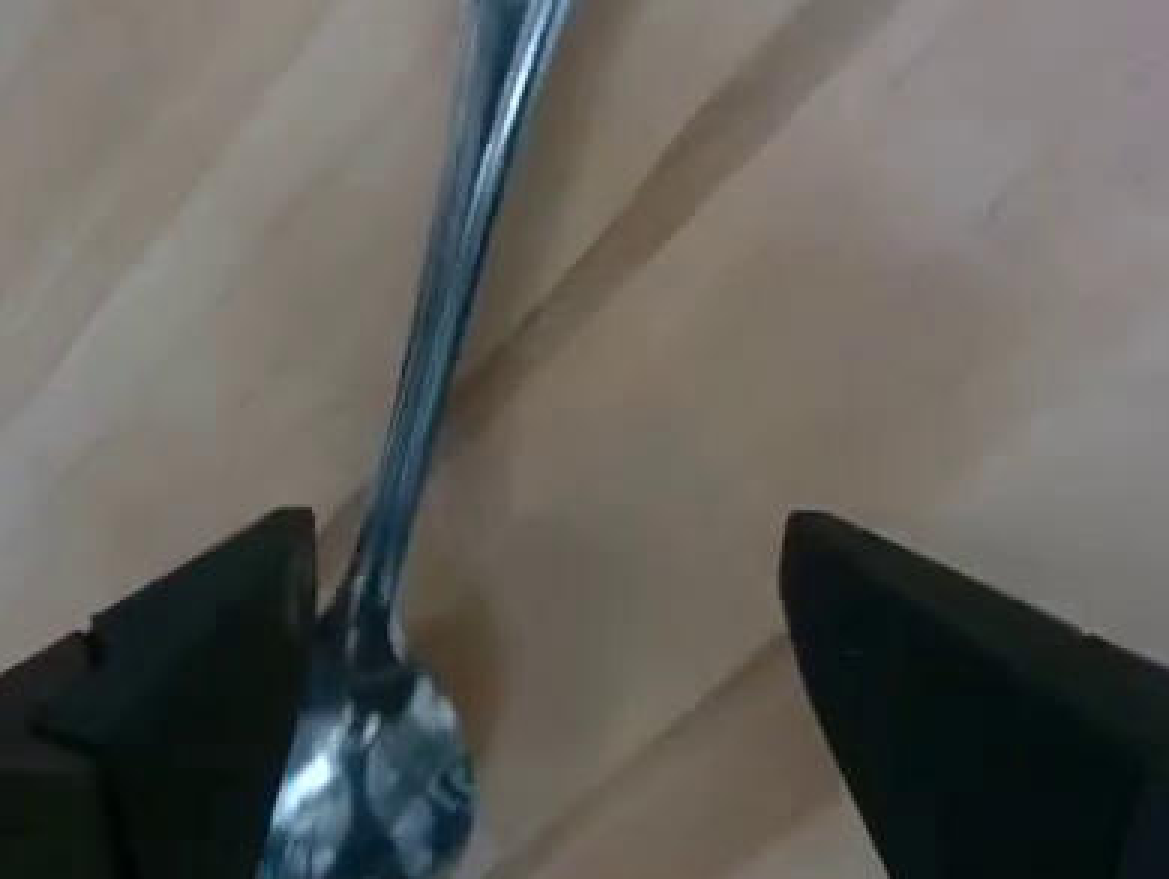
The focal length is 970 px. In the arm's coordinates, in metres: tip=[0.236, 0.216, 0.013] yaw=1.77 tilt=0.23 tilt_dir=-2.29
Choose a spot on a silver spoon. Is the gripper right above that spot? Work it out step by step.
Silver spoon: at (445, 340)
Spot straight below the gripper: (559, 518)
Gap right in the image: about -0.014 m
Gap up in the image: about 0.023 m
Image right, in the arm's axes = (cos(yaw), sin(yaw)) = (cos(1.77), sin(1.77)) = (-0.198, 0.980)
Image up, in the arm's axes = (-sin(yaw), cos(yaw)) = (-0.980, -0.198)
Move = gap right * image right + gap up * image up = -0.014 * (-0.198, 0.980) + 0.023 * (-0.980, -0.198) = (-0.020, -0.018) m
Goal = tip + move = (0.236, 0.216) + (-0.020, -0.018) = (0.216, 0.198) m
Length of the move = sqrt((-0.020)^2 + (-0.018)^2) = 0.027 m
Lined up (within 0.02 m)? 0.027 >= 0.02, so no
